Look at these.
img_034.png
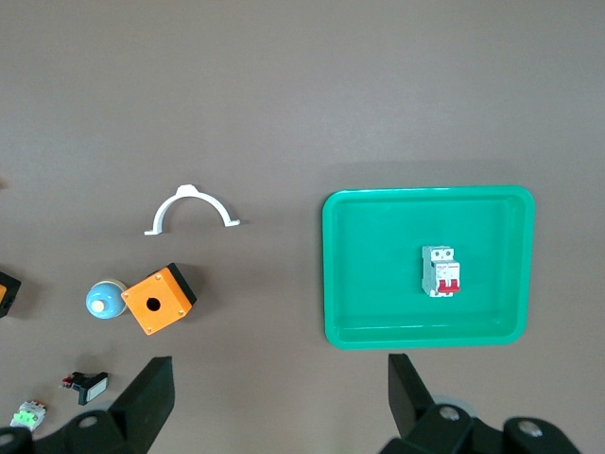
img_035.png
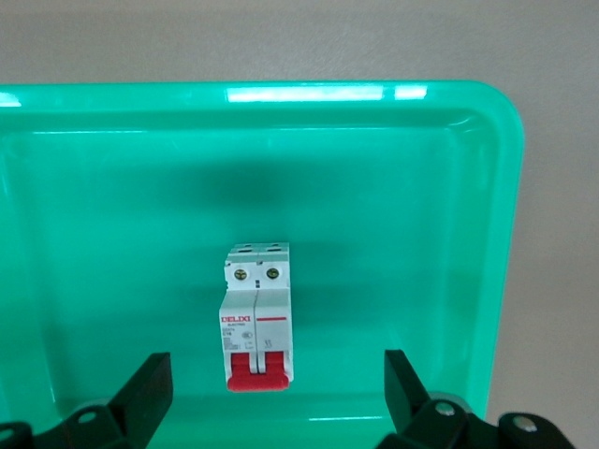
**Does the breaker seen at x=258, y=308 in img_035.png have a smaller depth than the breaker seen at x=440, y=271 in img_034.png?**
yes

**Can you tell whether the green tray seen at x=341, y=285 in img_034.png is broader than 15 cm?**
yes

